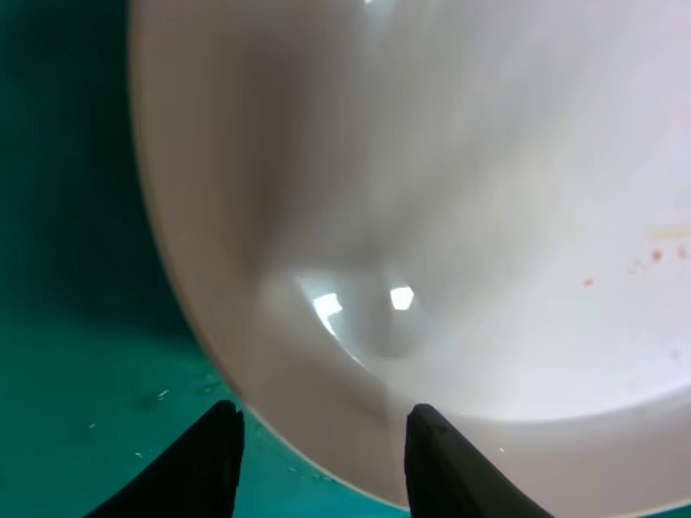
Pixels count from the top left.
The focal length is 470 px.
Range to the point at (x=624, y=110)? Report lengths in centimeters. Just the number.
Answer:
9
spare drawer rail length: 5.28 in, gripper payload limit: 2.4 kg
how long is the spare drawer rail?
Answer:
5.28 in
How much distance separates the camera from the plate at pixel (x=511, y=216)? Report lengths in centimeters. Just the number.
Answer:
10
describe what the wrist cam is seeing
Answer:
A close-up of a shiny, whitish round dish with a few small orange-red specks, on a green surface, with two dark gripper tips at the bottom edge.
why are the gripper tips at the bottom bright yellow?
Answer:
They aren't yellow, the gripper tips are black.
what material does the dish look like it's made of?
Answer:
Glazed ceramic or glossy plastic
